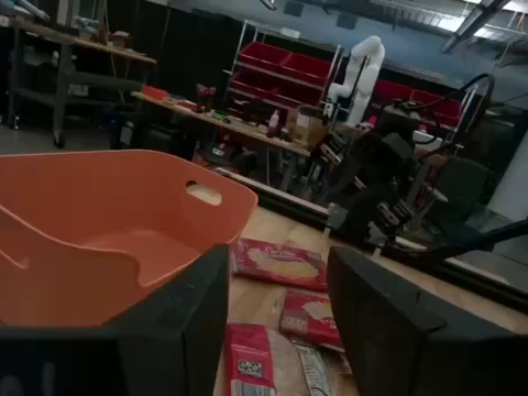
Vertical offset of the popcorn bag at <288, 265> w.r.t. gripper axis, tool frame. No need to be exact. down 21 centimetres
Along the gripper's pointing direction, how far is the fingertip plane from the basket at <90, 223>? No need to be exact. 29 centimetres
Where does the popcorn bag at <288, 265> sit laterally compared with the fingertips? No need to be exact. right 4 centimetres
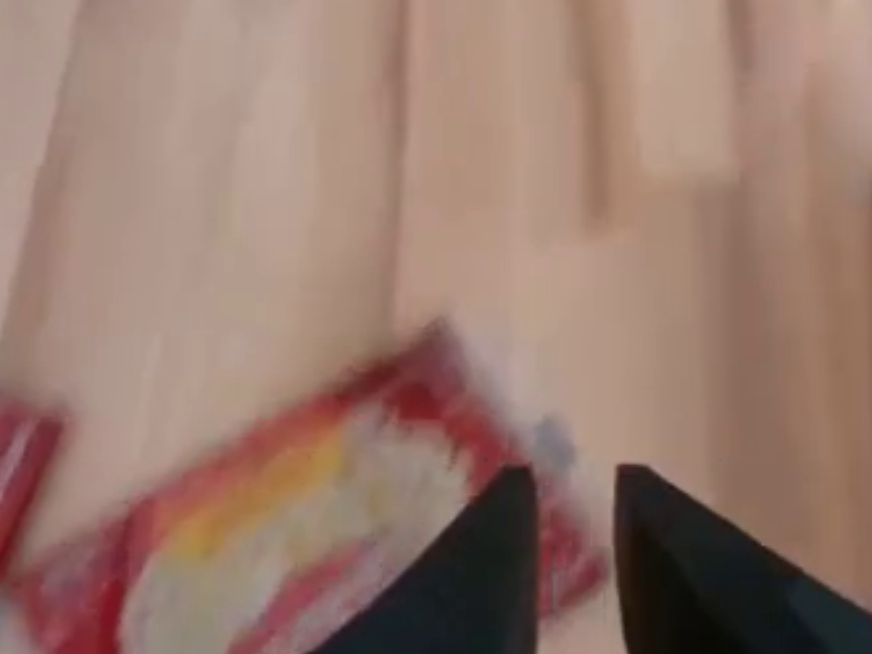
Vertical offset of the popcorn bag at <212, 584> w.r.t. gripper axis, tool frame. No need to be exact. down 11 centimetres
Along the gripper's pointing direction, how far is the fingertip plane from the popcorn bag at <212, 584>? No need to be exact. 13 centimetres
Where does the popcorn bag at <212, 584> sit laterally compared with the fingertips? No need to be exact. left 10 centimetres
